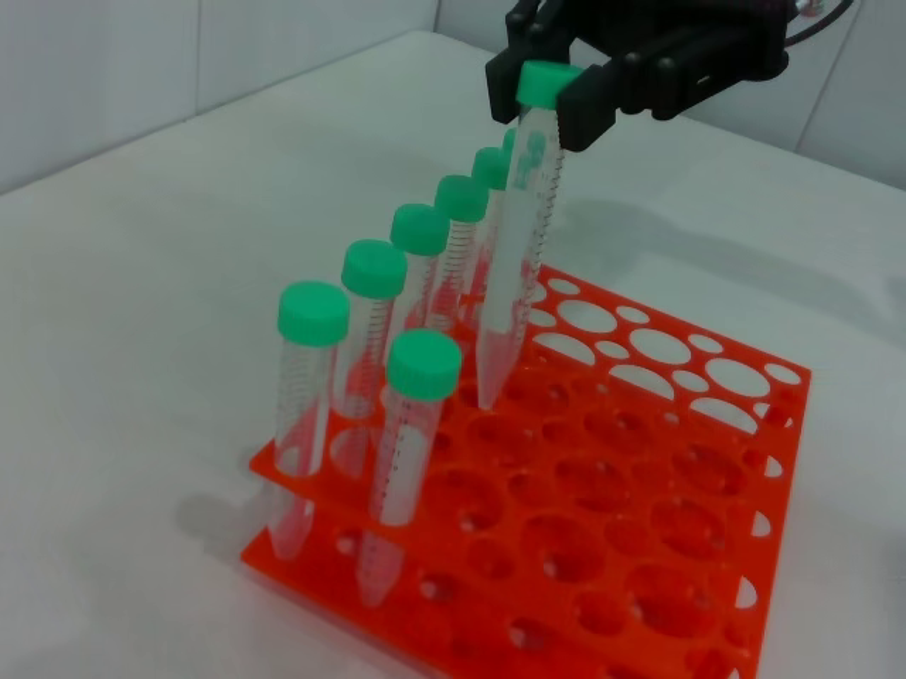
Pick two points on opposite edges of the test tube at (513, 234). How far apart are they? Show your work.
Actual span ≈ 1.7 cm
Opposite edges: (497, 231), (543, 240)
Apparent span = √((543 − 497)² + (240 − 231)²) = 47 px
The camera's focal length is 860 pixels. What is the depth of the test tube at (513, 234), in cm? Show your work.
Depth = focal length × actual span ÷ apparent span = 860 × 1.7 ÷ 47 = 31.1 cm
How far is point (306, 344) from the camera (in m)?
0.25
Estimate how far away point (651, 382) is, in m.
0.46
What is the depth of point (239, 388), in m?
0.39
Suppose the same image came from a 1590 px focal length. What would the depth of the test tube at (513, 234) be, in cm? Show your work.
Depth = focal length × actual span ÷ apparent span = 1590 × 1.7 ÷ 47 = 57.5 cm
